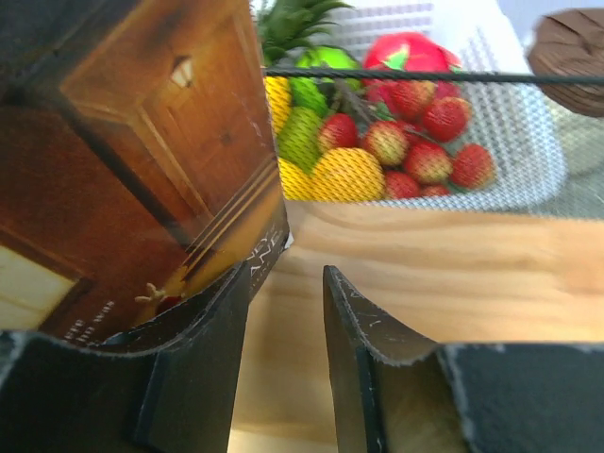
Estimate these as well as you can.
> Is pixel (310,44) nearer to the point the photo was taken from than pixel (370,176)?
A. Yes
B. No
B. No
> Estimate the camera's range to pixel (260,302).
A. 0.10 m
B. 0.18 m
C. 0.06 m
B. 0.18 m
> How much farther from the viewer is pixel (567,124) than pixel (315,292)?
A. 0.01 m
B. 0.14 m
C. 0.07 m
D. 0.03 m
B. 0.14 m
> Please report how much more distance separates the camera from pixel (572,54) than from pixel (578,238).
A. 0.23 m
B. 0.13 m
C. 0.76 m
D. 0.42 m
B. 0.13 m
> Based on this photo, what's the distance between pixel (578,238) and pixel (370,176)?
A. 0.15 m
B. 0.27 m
A. 0.15 m
